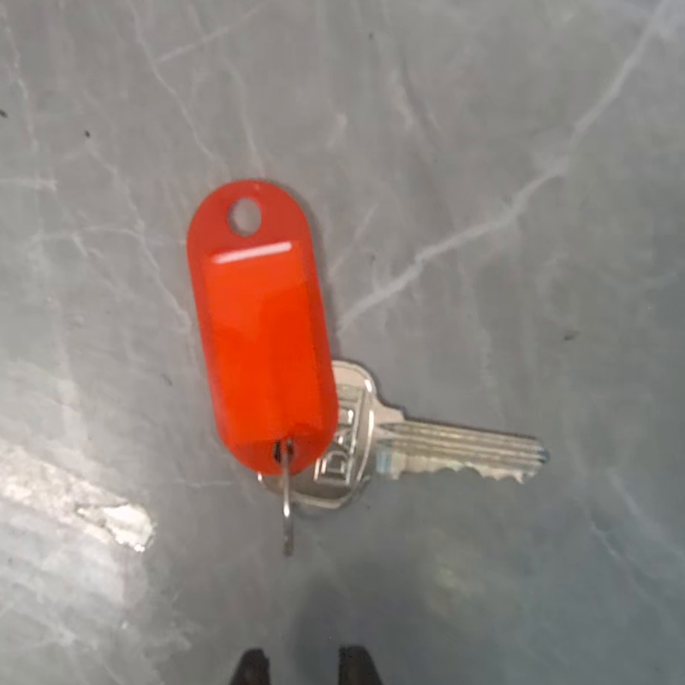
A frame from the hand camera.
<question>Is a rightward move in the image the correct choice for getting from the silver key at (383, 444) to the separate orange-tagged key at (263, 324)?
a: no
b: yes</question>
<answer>a</answer>
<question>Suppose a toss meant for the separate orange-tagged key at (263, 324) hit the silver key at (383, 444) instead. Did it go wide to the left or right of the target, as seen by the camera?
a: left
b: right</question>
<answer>b</answer>
